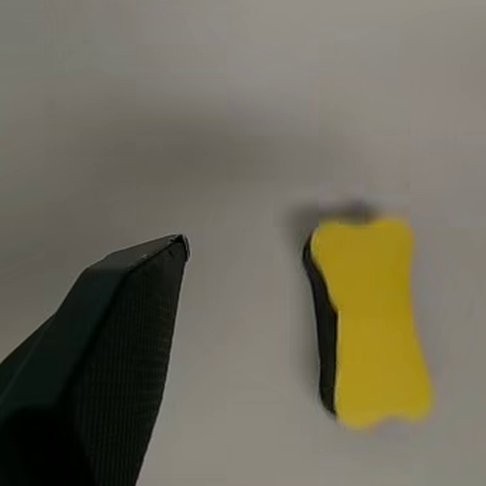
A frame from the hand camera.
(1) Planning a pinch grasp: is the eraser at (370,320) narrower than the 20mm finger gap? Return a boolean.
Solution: False
